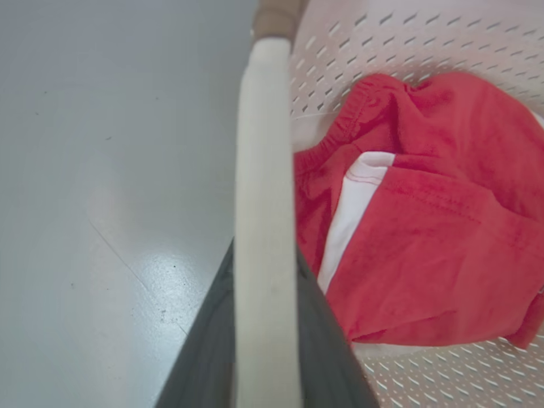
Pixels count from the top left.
1. Any idea how far the surface at column 394, row 251 is from the surface at column 375, row 217? Answer in centimeters. Round it. Reply in plain English.
Roughly 2 cm in a straight line.
2. Let me know the depth of the surface at column 394, row 251. Answer in centimeters. Round it. Reply in plain English.
Its depth is about 15 cm.
3. How far back from the lens is the surface at column 430, row 189? Answer in centimeters. Round it. Reply in plain English.
Roughly 14 cm.
